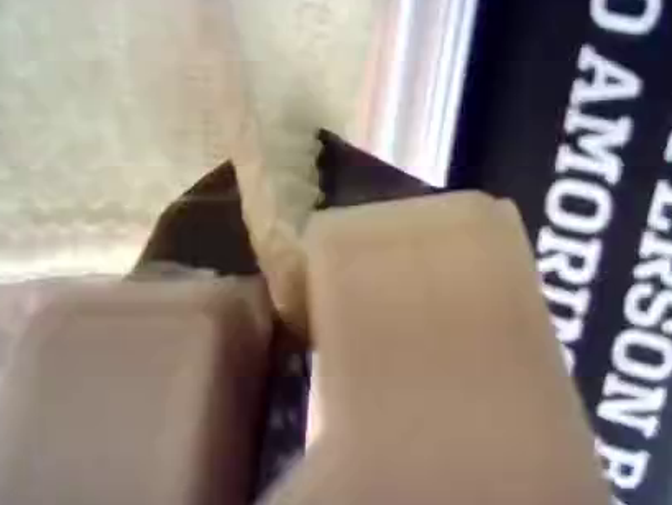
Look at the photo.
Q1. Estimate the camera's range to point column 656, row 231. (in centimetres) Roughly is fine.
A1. 36 cm

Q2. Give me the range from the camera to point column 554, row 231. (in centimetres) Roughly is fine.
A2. 38 cm

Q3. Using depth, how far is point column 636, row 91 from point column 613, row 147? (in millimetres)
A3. 26 mm

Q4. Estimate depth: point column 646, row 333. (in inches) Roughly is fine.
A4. 15 in

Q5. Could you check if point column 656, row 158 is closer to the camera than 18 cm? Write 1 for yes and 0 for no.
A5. 0

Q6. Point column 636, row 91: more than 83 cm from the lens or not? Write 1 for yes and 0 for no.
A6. 0

